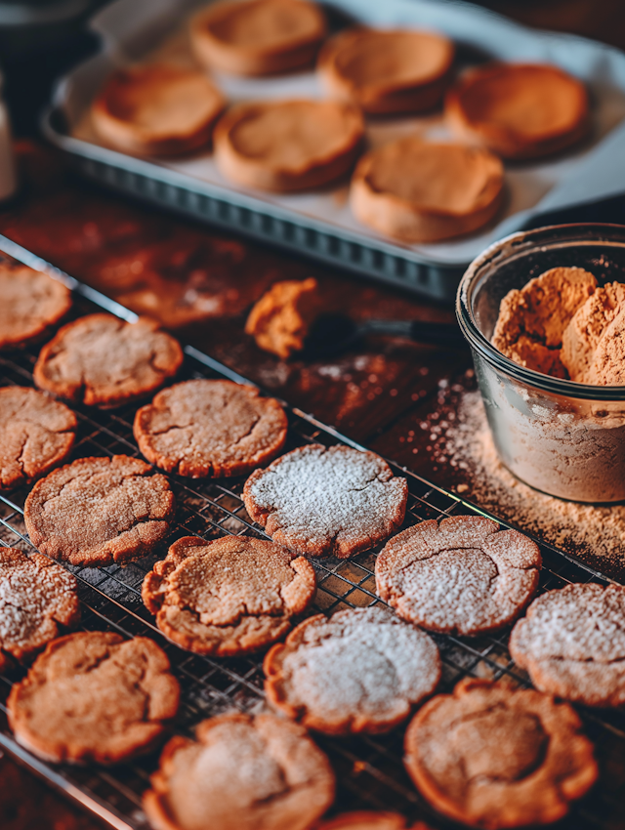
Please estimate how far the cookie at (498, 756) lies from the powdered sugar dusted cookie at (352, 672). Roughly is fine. 3 inches
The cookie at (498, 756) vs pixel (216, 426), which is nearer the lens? the cookie at (498, 756)
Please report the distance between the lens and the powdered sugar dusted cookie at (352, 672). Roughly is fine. 20 inches
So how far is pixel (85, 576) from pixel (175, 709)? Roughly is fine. 3 inches
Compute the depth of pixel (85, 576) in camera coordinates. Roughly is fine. 21 inches
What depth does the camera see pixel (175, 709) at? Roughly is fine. 19 inches
